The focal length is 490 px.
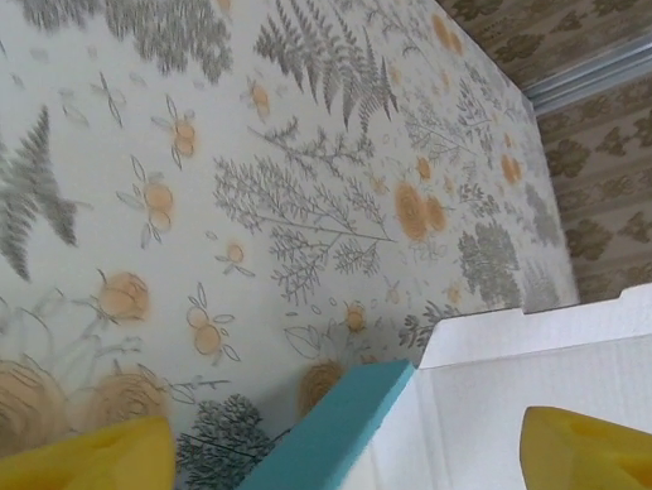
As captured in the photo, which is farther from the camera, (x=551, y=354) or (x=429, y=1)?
(x=429, y=1)

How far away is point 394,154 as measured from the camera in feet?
1.22

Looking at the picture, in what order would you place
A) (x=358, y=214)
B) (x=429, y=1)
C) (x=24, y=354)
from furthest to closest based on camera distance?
1. (x=429, y=1)
2. (x=358, y=214)
3. (x=24, y=354)

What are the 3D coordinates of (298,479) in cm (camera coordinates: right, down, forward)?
(-0.8, 6.7, 14.0)

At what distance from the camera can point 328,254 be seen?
0.28 m

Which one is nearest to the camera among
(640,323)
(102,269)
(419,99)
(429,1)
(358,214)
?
(102,269)

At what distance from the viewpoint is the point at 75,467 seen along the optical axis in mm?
72

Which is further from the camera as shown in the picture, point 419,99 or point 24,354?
point 419,99

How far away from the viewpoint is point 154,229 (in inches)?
7.71

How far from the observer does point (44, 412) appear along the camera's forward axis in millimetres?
149

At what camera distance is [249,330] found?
8.64 inches

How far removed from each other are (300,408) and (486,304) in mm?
259

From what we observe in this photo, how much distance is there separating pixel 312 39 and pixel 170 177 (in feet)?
0.54

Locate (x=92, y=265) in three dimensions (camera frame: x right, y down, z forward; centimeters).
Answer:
(-8.2, 0.7, 17.3)

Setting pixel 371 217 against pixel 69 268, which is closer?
pixel 69 268

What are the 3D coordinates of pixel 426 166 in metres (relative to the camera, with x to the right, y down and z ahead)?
(0.085, -0.066, 0.413)

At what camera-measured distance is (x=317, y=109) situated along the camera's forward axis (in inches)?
12.08

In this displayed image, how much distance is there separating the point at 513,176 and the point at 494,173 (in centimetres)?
7.3

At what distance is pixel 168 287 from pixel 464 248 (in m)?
0.30

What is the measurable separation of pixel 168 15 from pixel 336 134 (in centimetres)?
12.2

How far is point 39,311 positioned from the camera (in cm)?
15.6

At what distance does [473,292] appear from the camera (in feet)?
1.39
